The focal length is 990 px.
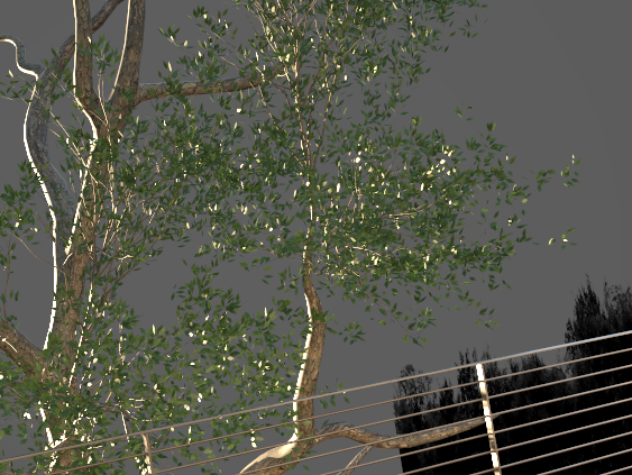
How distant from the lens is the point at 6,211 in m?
7.14

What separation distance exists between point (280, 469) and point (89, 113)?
181 inches

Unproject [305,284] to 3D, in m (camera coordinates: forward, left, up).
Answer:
(9.33, 0.10, -0.44)

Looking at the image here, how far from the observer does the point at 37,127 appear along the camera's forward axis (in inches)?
542

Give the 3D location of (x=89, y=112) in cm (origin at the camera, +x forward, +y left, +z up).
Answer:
(1148, 262, 144)

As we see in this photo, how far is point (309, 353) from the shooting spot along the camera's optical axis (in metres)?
9.79

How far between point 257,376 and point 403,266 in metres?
1.35

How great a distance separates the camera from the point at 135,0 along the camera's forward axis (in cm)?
1142

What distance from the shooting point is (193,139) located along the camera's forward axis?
7.55 metres

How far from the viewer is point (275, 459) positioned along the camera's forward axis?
10734mm

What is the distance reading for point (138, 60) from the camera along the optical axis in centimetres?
1154

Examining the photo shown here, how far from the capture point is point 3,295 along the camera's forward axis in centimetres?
777

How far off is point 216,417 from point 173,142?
422 centimetres

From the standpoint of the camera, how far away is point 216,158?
7799mm

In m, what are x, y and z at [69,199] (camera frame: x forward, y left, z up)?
(12.97, 3.23, 0.50)
